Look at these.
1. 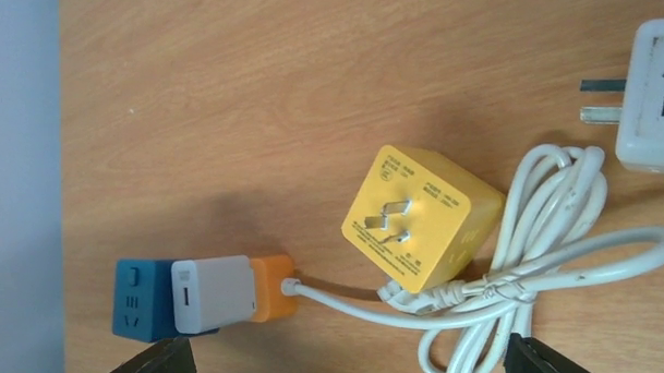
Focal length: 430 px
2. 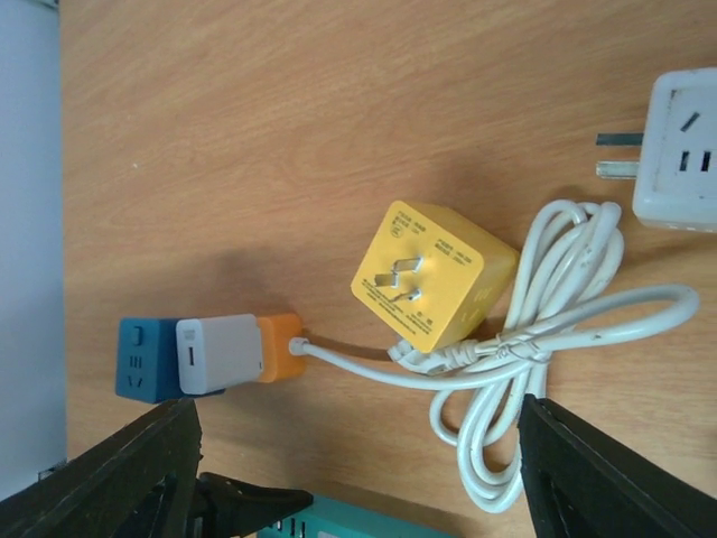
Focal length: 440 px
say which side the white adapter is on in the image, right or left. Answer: left
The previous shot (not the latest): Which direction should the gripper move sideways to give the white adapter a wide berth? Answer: right
